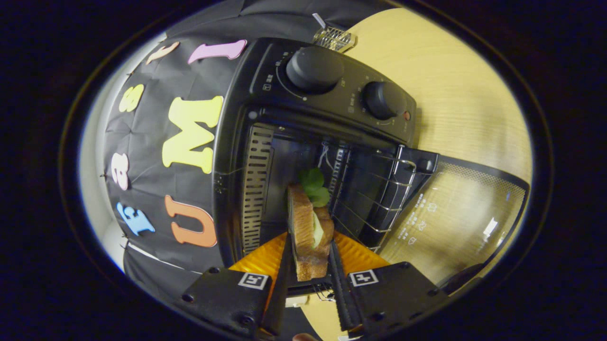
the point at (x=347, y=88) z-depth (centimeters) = 9.3
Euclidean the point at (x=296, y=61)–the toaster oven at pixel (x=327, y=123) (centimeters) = 5.4
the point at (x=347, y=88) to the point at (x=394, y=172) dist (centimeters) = 10.3
